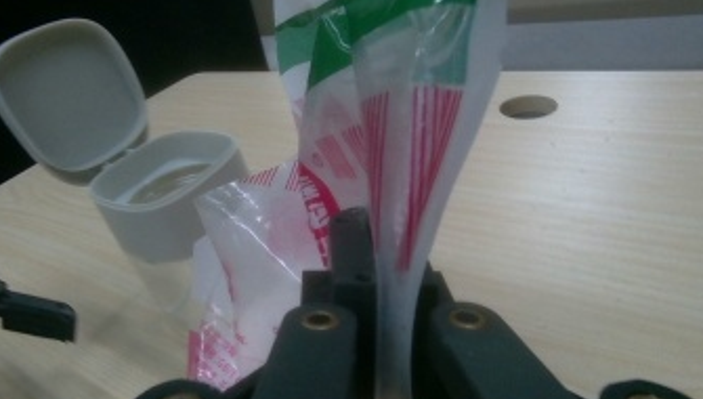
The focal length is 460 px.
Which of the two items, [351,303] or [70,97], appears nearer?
[351,303]

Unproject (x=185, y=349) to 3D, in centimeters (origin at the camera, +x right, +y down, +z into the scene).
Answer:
(-10.2, 9.2, 27.0)

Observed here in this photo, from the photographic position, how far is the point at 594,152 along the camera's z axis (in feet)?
1.182

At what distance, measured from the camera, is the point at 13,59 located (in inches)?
8.52

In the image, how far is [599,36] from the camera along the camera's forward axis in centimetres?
209.2

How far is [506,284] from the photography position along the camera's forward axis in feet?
0.882

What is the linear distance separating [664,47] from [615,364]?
7.182 ft

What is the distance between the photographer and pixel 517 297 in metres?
0.260

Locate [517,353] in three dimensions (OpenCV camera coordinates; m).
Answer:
(0.022, 0.021, 0.062)

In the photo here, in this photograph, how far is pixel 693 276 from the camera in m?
0.252

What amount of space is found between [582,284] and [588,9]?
5.074 ft

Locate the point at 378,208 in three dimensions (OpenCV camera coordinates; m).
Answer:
(0.005, 0.002, 0.086)

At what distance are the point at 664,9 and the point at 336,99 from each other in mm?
1667

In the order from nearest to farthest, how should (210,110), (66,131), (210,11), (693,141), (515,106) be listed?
(66,131), (693,141), (515,106), (210,110), (210,11)

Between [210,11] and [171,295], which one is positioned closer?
[171,295]

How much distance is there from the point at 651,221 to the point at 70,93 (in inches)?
13.77

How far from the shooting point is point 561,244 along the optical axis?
0.943ft

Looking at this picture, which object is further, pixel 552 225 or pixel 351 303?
pixel 552 225

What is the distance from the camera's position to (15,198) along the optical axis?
49.7cm

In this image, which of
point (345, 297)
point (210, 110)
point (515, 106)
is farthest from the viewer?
point (210, 110)

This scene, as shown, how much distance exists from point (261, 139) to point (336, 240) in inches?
16.45

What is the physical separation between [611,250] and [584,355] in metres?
0.080

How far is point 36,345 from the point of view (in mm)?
297
